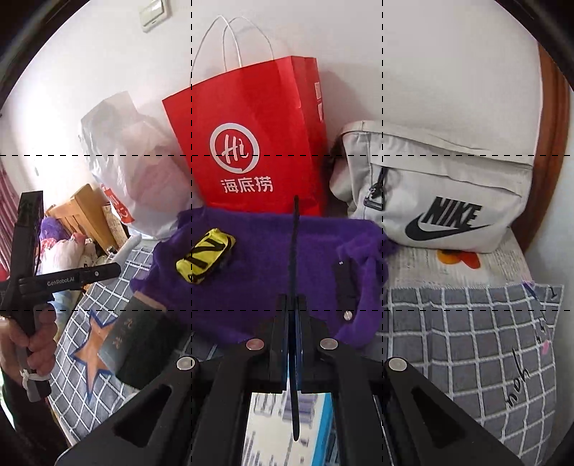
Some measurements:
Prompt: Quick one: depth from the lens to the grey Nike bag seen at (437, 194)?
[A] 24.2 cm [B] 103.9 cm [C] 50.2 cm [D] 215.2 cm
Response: [A]

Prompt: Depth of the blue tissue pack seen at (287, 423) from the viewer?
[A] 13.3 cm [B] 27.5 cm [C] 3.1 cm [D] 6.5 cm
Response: [A]

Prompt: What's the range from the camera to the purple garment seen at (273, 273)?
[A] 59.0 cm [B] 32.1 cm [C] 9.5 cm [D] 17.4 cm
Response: [B]

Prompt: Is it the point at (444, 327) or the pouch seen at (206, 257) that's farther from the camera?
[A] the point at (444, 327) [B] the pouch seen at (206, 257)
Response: [B]

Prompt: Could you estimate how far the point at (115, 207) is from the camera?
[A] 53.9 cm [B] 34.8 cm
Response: [B]

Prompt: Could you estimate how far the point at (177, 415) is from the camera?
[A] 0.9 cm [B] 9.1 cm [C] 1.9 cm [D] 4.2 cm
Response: [D]

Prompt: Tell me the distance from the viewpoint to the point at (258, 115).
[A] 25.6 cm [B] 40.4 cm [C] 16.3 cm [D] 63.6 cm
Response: [A]

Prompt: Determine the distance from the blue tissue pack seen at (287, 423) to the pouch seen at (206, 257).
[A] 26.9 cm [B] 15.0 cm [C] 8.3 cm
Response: [A]

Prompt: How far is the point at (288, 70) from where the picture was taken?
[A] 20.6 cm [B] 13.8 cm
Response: [A]

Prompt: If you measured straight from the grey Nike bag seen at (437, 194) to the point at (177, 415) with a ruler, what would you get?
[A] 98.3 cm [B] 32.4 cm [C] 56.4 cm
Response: [B]

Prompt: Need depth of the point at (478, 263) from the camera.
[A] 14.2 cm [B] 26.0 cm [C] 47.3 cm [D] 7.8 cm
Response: [B]

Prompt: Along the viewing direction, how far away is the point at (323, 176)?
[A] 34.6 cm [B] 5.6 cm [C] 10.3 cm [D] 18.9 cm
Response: [A]

